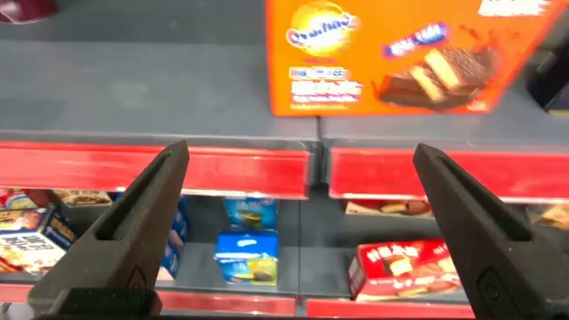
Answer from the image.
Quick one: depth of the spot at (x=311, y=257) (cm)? approx. 58.0 cm
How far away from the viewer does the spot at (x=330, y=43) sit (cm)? approx. 19.2 cm
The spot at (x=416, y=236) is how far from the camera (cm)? approx. 60.1 cm
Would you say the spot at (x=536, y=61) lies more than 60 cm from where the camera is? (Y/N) N
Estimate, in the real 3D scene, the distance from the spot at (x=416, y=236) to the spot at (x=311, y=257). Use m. approx. 0.222 m
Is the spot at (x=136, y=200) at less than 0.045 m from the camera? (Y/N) N
